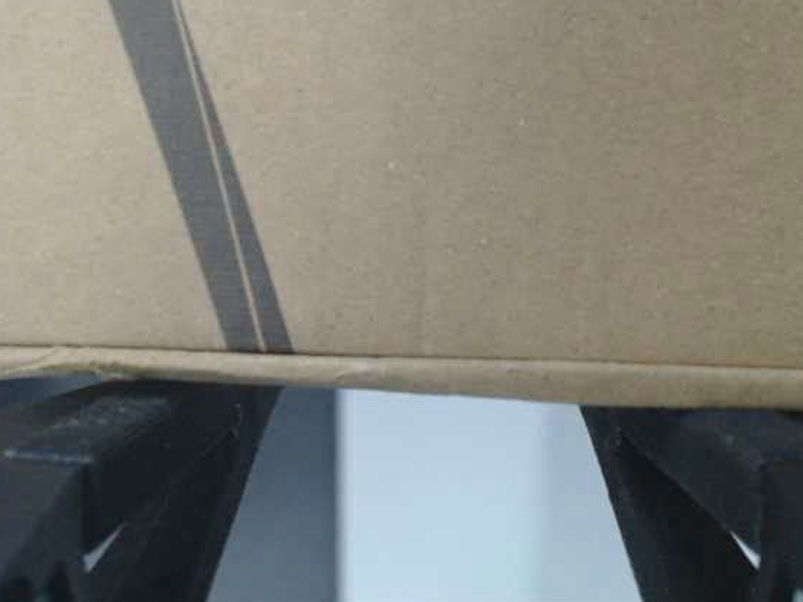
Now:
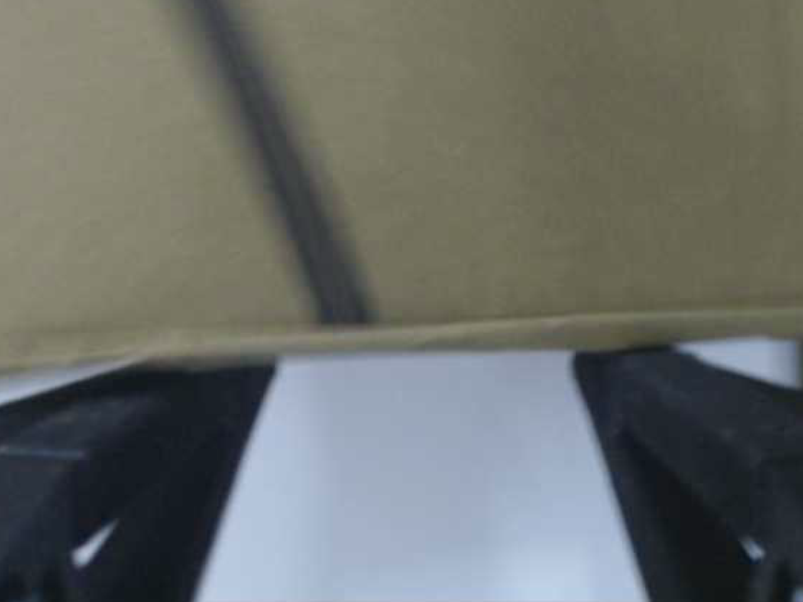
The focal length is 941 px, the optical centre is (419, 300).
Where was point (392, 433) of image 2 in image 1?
hidden
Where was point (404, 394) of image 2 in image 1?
hidden
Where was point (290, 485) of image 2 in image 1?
hidden
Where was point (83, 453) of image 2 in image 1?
on the gripper
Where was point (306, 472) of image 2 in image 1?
hidden
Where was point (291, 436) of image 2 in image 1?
hidden
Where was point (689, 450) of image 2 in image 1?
on the gripper
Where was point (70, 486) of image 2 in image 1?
on the gripper
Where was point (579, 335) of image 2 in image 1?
moved
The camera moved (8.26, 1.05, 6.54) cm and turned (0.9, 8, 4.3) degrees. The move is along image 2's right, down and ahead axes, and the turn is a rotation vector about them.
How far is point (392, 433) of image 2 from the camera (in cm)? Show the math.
Same point in image 1: hidden, so can't triangulate
Depth by eye ≈ 27.5 cm
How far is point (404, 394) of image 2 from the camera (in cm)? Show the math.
Same point in image 1: hidden, so can't triangulate
Depth by eye ≈ 27.5 cm
